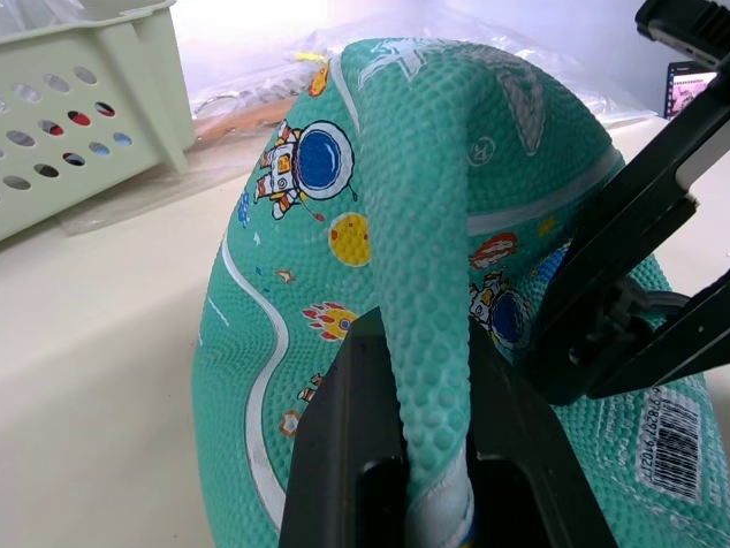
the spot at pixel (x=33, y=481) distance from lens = 0.178 m
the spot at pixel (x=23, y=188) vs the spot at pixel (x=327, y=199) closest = the spot at pixel (x=327, y=199)
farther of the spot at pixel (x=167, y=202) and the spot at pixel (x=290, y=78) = the spot at pixel (x=290, y=78)
